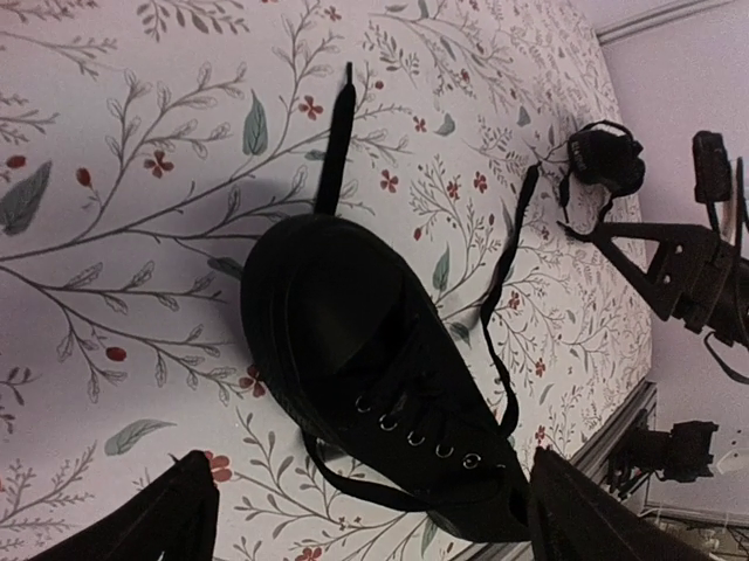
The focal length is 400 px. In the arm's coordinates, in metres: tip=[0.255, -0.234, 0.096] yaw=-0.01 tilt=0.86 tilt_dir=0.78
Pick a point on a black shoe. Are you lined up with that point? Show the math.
Black shoe: pixel (352, 347)
Going straight down, the gripper lands at: (242, 412)
Gap right in the image ≈ 0.026 m
Gap up in the image ≈ 0.031 m
Image right, in the arm's axes = (cos(yaw), sin(yaw)) = (cos(-0.01), sin(-0.01)) = (1.000, -0.010)
Image up, in the arm's axes = (-sin(yaw), cos(yaw)) = (0.010, 1.000)
Move = gap right × image right + gap up × image up = 0.026 × (1.000, -0.010) + 0.031 × (0.010, 1.000) = (0.026, 0.031) m
Target = tip + move = (0.255, -0.234) + (0.026, 0.031) = (0.281, -0.203) m
Distance to move = √(0.026² + 0.031²) = 0.040 m
Lined up (within 0.02 m)? 0.040 ≥ 0.02, so no
